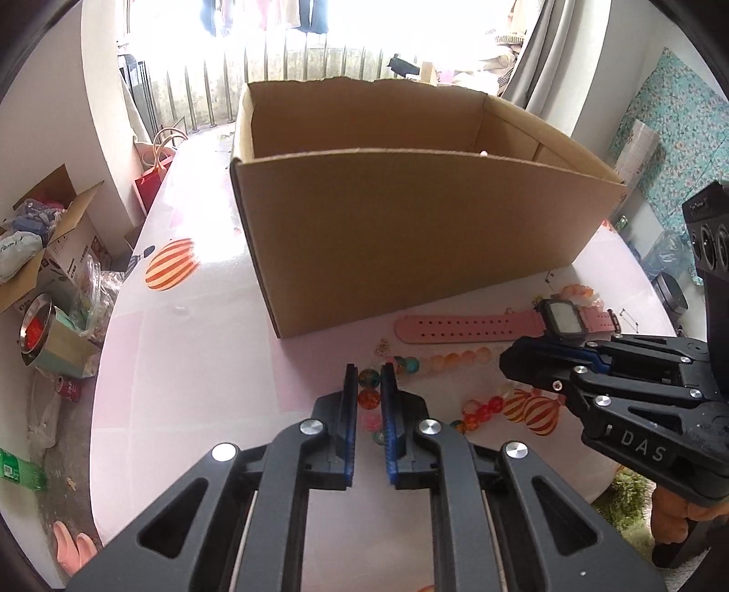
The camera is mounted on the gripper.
How much distance separates the camera from the spot at pixel [581, 309], in cm?
21.4 cm
Need depth of the open cardboard box located at [410, 237] from the camera. Answer in cm.
13.4 cm
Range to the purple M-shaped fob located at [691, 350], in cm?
can't see any purple M-shaped fob
